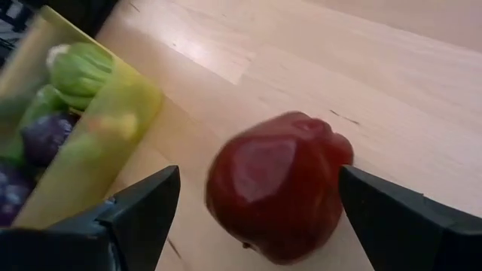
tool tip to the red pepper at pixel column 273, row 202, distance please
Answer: 1.2 centimeters
